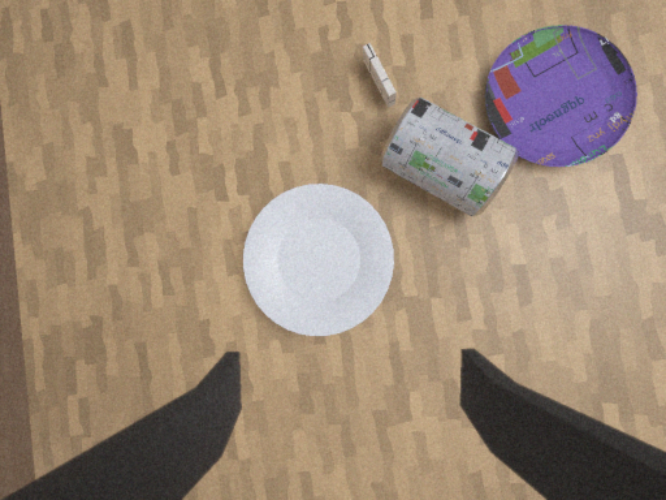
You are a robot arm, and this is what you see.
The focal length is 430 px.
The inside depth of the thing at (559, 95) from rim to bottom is 1.0 centimetres.
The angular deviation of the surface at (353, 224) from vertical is 67°.
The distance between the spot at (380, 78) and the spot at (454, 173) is 13.1 centimetres.
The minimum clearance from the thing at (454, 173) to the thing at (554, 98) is 1.4 centimetres.
